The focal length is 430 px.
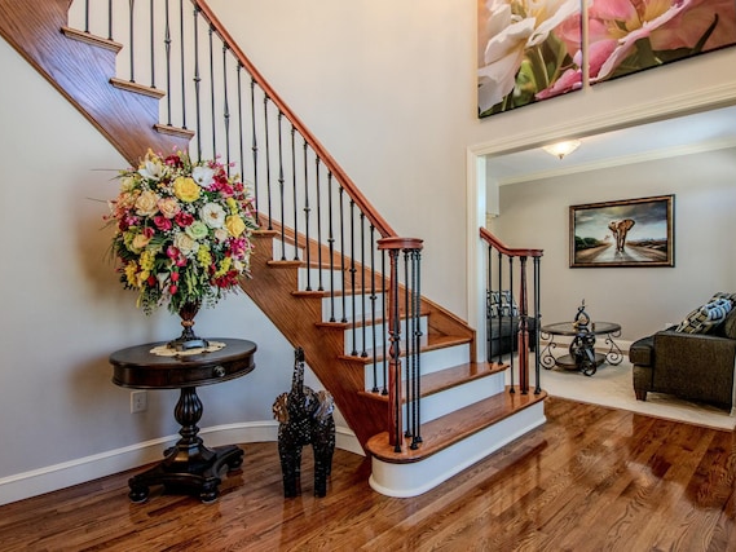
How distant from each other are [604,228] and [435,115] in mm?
3659

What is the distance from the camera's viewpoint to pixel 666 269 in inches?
206

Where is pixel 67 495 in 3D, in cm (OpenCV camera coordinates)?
(-145, 106, 210)

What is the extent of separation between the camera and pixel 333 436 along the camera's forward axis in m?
2.07

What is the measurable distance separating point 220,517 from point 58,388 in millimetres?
1059

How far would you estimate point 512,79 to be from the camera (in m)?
2.91

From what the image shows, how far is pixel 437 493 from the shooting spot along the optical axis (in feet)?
6.76

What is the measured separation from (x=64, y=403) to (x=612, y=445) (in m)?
3.08

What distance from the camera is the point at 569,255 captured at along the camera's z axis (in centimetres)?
611

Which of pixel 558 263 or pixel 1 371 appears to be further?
pixel 558 263

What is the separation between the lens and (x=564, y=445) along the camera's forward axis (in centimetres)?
260

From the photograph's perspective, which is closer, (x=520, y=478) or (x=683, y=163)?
(x=520, y=478)

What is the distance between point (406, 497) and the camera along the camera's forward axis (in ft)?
6.64

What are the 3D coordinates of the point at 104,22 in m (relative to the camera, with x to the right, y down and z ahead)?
(-1.84, -1.77, 3.03)

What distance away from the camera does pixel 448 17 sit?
3245 millimetres

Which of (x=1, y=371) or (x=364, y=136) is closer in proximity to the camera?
(x=1, y=371)

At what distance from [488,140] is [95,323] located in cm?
272

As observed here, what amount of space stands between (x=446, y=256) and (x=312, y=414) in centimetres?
176

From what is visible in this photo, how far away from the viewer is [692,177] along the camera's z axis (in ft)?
16.6

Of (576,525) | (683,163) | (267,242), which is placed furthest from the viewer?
(683,163)

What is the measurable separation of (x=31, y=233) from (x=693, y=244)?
247 inches

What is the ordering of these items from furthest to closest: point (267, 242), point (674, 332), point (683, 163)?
1. point (683, 163)
2. point (674, 332)
3. point (267, 242)

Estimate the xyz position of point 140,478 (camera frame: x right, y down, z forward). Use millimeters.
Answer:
(-1073, 959, 2045)
